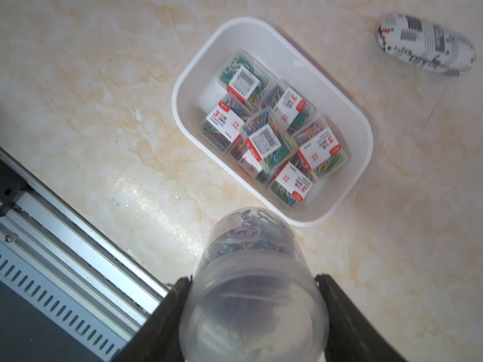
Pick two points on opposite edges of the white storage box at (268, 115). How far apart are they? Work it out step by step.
Actual size ≈ 25.2 cm
Edges: (197, 53), (351, 187)
Size in pixels = √((351 − 197)² + (187 − 53)²) = 204 px
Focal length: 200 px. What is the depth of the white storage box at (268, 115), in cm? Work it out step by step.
Depth = focal length × actual size / size in pixels = 200 × 25.2 / 204 = 24.7 cm
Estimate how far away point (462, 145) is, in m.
0.351
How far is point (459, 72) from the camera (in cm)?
32.4
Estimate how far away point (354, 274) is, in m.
0.335
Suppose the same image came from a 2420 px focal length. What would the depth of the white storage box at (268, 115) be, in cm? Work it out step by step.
Depth = focal length × actual size / size in pixels = 2420 × 25.2 / 204 = 298.9 cm
